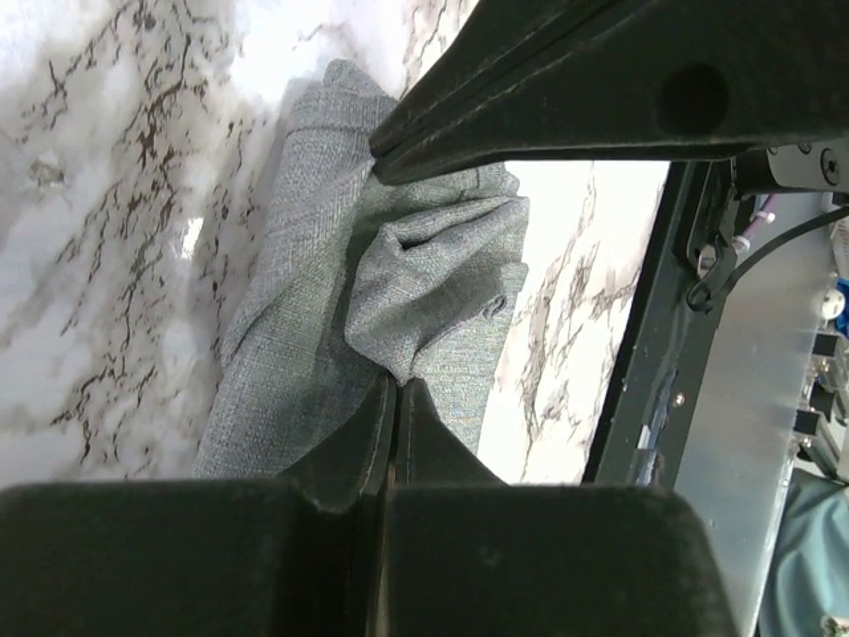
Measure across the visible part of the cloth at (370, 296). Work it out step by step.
Actual size ≈ 7.3 cm
Edge pixels: (258, 265), (504, 335)
Apparent size = √((504 − 258)² + (335 − 265)²) = 256 px
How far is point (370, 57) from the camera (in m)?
0.16
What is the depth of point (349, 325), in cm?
13.2
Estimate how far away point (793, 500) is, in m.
0.89
